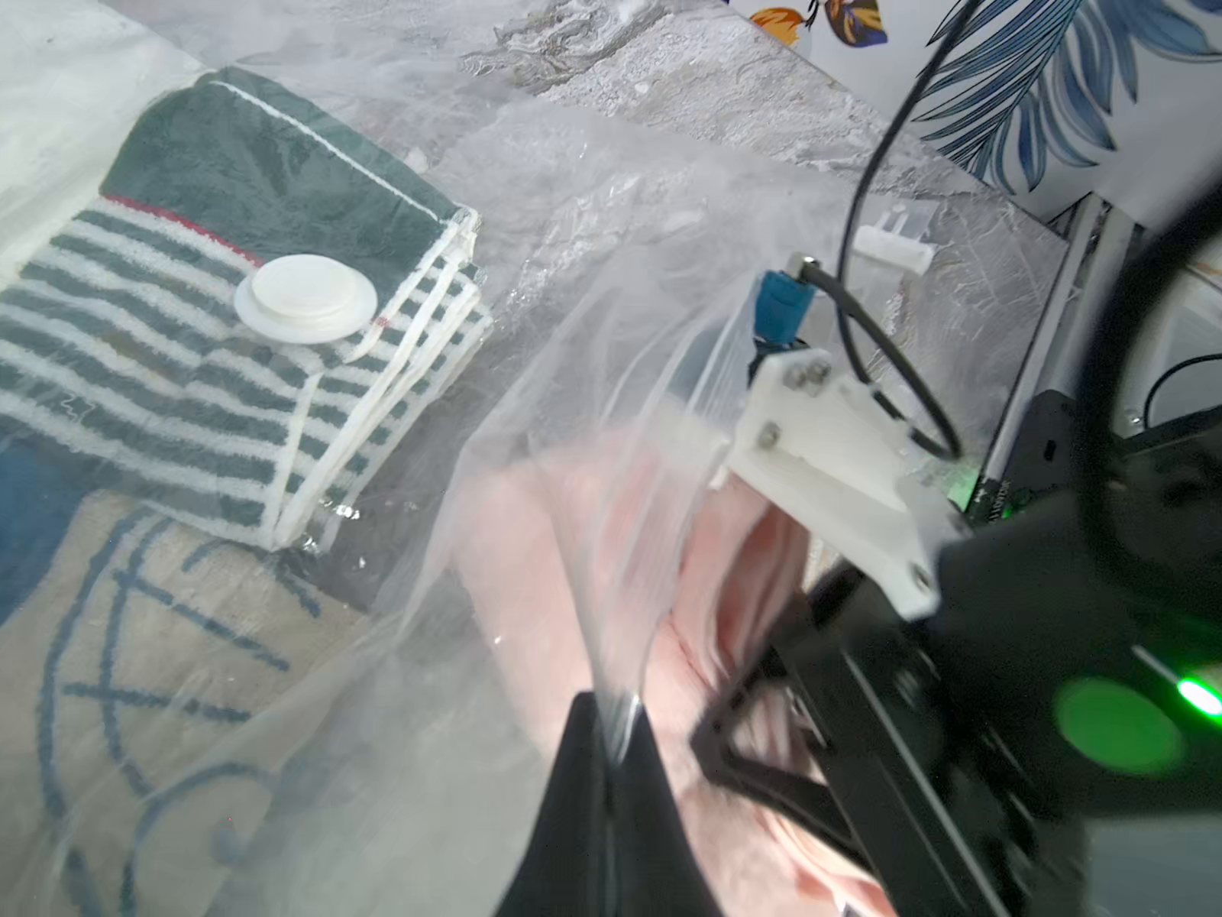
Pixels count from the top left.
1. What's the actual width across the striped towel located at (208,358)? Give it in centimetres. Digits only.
19.6
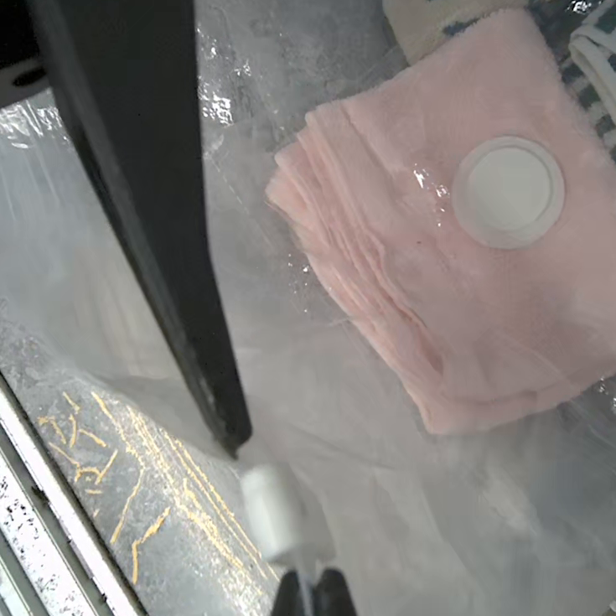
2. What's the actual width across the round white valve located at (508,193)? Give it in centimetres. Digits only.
5.5
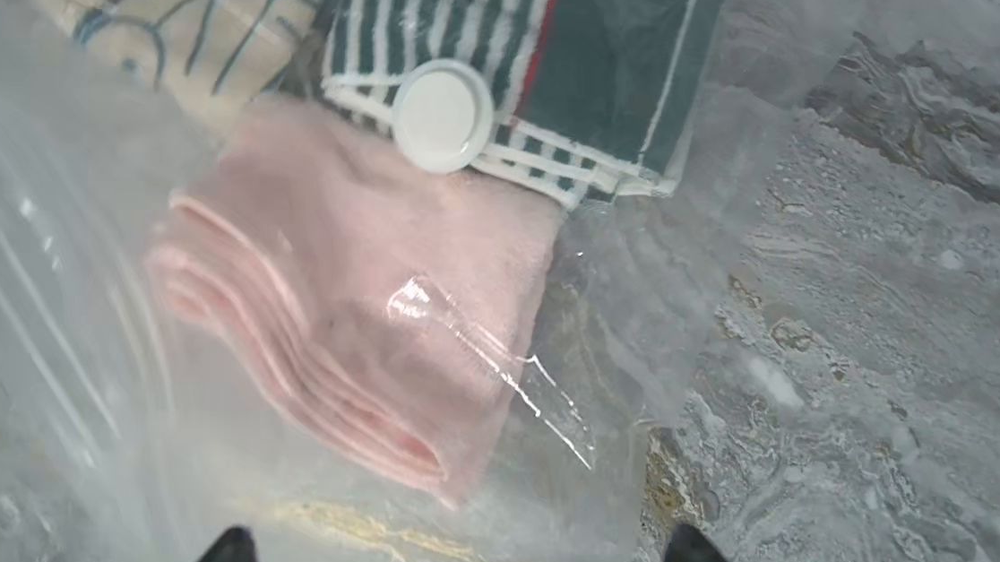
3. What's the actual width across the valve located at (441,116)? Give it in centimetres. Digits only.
5.6
